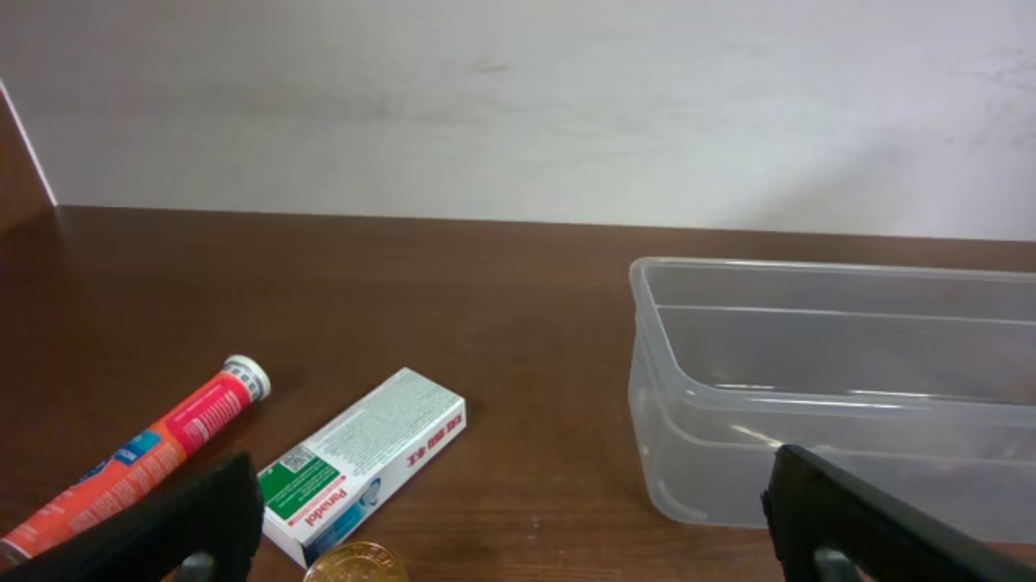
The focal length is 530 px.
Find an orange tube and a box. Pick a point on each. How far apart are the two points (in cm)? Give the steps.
Orange tube: pixel (141, 463), depth ≈ 27.6 cm
Box: pixel (332, 479), depth ≈ 26.7 cm
Offset across the image ≈ 10.5 cm
Depth offset = 27.6 - 26.7 = 0.9 cm
Straight-line distance = √(offset across the image² + depth offset²) = √(10.5² + 0.9²) = 10.5 cm
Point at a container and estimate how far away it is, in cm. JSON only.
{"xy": [861, 362], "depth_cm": 36.5}
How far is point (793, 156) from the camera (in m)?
0.591
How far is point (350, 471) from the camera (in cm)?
27.3
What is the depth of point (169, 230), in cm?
58.8
